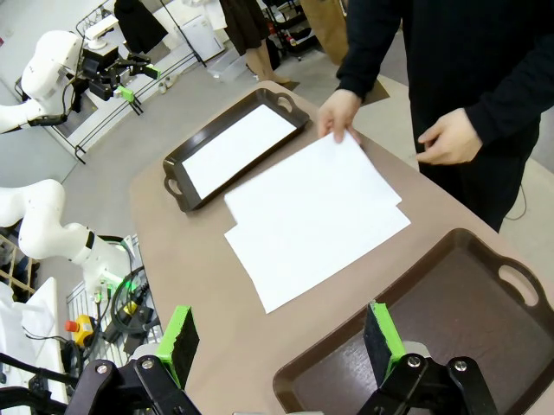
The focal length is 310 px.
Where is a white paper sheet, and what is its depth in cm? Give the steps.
Location: (262, 129)
Endpoints: (191, 181), (279, 115)
Span in the image = √((279 - 191)² + (181 - 115)²) = 110 px
True span ≈ 30.0 cm
Distance from the camera = focal length · true span / span in the image = 310 · 30.0 / 110 = 84.5 cm
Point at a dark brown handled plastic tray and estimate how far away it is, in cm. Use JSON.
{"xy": [451, 304], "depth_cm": 40.4}
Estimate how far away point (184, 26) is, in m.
3.500
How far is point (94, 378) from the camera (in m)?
0.078
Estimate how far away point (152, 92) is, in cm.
407.9
